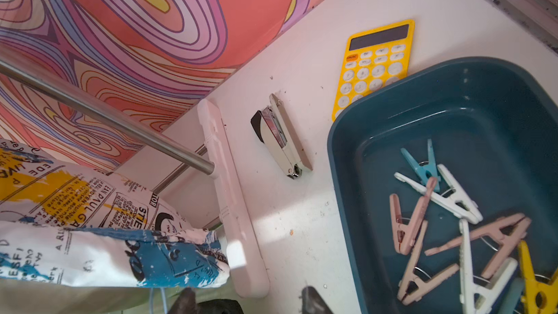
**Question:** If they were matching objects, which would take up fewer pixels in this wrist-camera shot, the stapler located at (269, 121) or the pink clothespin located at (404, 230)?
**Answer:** The stapler.

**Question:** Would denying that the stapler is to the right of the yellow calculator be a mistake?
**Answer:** No.

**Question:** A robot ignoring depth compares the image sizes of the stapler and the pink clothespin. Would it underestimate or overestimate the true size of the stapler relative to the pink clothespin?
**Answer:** Underestimate.

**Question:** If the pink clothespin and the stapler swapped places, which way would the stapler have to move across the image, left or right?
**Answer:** Right.

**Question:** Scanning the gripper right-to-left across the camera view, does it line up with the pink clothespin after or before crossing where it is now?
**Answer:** Before.

